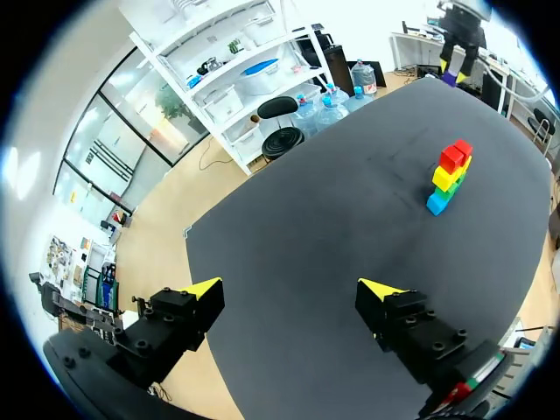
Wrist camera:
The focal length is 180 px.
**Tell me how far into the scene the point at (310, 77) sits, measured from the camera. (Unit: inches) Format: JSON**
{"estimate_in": 49.8}

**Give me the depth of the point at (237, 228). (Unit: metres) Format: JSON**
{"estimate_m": 0.427}

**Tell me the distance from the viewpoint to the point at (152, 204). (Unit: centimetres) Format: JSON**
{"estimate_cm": 248.6}

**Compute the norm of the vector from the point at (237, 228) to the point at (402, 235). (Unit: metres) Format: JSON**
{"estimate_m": 0.353}

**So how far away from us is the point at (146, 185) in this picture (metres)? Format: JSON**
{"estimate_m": 2.733}

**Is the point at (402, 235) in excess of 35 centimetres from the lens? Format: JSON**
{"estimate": false}

